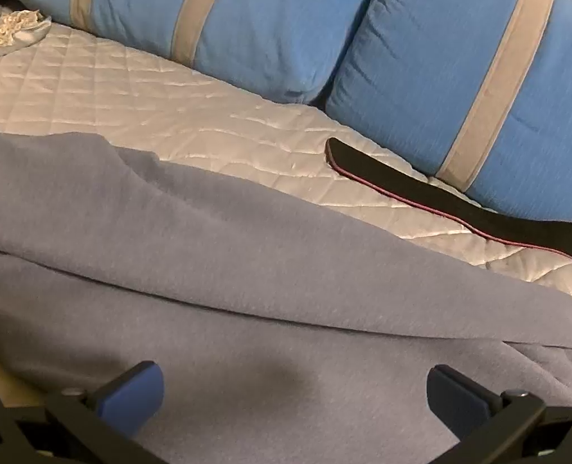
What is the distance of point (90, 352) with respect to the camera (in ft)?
0.57

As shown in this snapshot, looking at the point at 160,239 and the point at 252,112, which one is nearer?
the point at 160,239

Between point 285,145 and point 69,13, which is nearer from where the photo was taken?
point 285,145

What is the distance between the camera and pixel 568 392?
0.700 feet

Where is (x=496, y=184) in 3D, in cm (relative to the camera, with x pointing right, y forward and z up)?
(25.3, 45.8, 6.2)

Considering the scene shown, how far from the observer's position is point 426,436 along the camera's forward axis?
18.7 cm

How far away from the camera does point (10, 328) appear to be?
0.16 m

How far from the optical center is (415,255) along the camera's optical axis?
0.944ft

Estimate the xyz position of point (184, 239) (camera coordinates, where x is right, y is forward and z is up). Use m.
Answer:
(-0.059, 0.239, -0.004)

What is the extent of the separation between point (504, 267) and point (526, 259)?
0.04 metres

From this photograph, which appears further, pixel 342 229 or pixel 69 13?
pixel 69 13

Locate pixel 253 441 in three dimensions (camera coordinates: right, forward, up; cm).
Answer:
(-1.5, 16.6, -9.1)

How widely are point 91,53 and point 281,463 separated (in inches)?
22.37

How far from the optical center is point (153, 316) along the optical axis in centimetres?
20.2

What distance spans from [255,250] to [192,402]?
0.343 feet

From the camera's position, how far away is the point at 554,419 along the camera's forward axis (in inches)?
2.76

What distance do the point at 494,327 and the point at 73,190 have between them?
29.0cm

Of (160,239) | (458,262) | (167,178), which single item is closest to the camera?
(160,239)

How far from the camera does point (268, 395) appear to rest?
0.19 m

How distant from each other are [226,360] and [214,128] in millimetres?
264

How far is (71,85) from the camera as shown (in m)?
0.42

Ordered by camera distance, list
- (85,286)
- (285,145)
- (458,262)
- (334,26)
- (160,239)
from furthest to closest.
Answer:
(334,26), (285,145), (458,262), (160,239), (85,286)

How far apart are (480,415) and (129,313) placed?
16.9 centimetres
